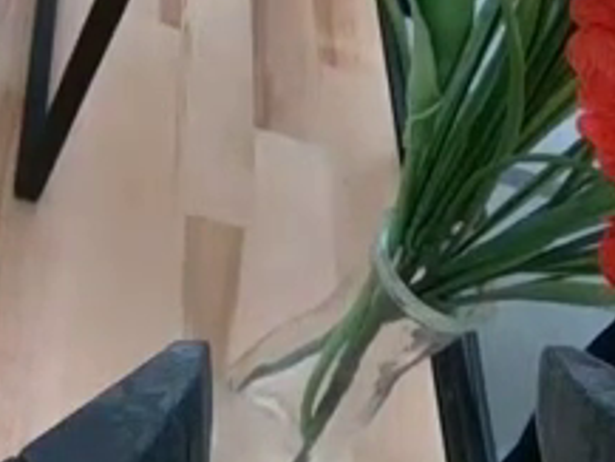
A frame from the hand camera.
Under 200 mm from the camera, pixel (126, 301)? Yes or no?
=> no
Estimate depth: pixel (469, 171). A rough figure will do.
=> From the lens, pixel (469, 171) is about 248 mm away.
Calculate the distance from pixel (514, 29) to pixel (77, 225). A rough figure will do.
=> The estimated distance from pixel (77, 225) to pixel (514, 29) is 254 mm.
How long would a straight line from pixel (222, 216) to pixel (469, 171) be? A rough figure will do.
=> Straight-line distance, pixel (222, 216) to pixel (469, 171): 222 mm.
